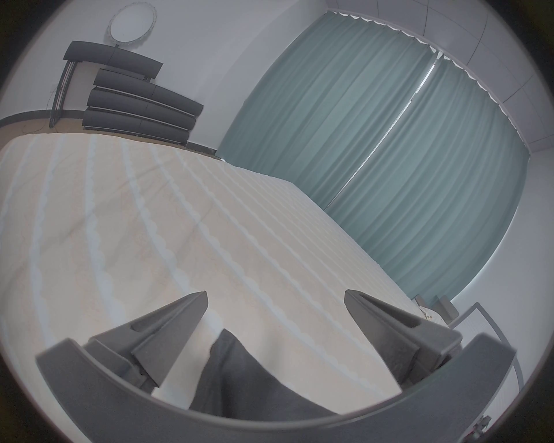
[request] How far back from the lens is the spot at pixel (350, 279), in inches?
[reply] ~16.5 in
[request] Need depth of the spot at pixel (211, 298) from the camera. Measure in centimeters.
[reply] ~14.9 cm
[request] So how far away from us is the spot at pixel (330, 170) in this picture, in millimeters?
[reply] ~1298 mm
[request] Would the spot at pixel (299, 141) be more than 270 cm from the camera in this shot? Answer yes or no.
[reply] No
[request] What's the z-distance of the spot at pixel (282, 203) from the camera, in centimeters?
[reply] ~58.5 cm
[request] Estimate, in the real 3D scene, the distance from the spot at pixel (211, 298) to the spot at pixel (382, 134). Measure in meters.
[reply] ~1.590 m
